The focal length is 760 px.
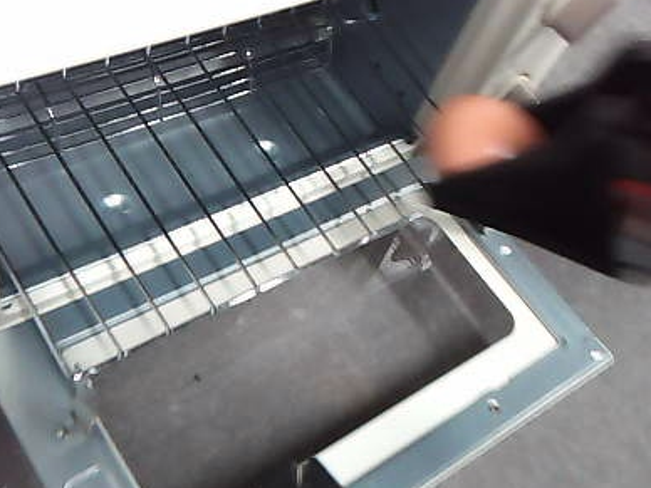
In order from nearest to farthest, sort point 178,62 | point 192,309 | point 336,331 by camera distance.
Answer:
point 192,309 < point 336,331 < point 178,62

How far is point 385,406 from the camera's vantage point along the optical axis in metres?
0.422

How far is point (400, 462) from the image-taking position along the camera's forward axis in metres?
0.361

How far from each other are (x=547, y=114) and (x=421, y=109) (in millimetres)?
104

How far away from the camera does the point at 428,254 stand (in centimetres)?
49.0

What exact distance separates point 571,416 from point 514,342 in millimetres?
71

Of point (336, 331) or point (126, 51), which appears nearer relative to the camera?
point (126, 51)

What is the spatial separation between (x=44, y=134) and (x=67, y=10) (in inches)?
7.64

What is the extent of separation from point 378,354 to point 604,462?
0.476 feet

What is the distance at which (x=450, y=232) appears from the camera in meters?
0.457

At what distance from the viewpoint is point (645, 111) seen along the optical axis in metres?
0.319

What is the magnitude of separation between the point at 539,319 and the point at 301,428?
0.149m

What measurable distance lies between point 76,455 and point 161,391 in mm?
74

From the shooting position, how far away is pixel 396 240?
0.488 meters

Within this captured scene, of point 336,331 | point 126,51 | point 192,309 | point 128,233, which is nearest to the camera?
point 126,51

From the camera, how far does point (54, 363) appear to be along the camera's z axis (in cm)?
34.2

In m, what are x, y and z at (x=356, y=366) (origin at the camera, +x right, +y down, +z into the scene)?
(0.018, 0.070, 0.431)

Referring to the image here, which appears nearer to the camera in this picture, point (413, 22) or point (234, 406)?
point (234, 406)

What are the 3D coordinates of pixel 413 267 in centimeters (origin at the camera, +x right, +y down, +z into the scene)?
(5.5, 1.5, 48.0)

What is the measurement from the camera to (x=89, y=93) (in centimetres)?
44.1

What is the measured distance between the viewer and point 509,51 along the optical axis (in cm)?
41.9

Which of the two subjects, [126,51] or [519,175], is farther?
[519,175]

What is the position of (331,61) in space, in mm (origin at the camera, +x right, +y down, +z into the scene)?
(4, -121, 515)
